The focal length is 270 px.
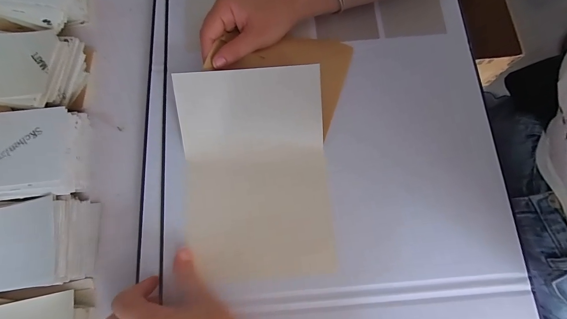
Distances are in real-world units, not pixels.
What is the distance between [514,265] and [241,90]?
13.73 inches

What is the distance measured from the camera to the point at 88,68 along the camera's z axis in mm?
339

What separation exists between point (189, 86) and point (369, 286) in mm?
287

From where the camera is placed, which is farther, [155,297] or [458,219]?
[458,219]

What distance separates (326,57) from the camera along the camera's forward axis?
32.7 centimetres

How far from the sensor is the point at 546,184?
298mm

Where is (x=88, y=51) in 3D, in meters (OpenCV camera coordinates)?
(-0.252, -0.140, 0.347)

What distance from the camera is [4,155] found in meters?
0.272

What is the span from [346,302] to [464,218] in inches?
6.51

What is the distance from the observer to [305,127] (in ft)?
1.031

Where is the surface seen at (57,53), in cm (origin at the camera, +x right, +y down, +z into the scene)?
(-25.4, -11.9, 30.1)

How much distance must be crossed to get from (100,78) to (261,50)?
218 millimetres

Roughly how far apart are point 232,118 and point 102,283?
0.232m

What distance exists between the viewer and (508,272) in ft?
0.929

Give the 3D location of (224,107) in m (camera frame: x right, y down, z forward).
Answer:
(-0.067, -0.059, 0.304)

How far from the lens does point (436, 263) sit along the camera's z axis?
0.953 feet

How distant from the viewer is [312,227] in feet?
1.012

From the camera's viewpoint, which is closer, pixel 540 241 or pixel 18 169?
pixel 18 169

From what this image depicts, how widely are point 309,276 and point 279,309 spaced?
4.5 centimetres

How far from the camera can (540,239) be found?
0.300m

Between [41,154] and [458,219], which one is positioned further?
[458,219]
